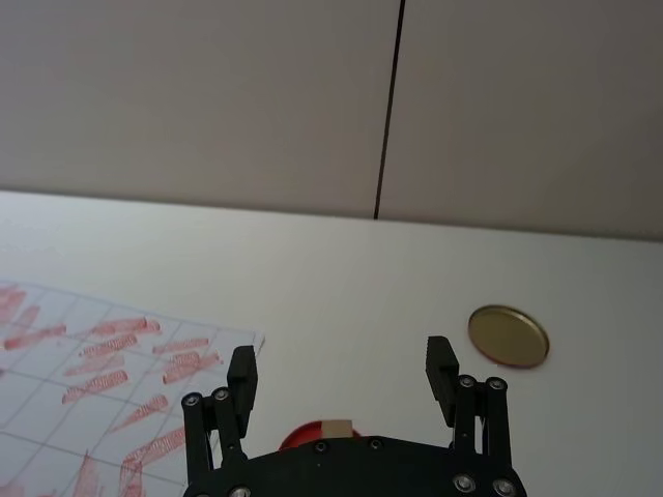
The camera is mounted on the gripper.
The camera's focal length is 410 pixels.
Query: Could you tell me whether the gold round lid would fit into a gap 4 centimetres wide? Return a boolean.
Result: false
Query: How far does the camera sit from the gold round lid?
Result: Somewhere near 35.2 centimetres.
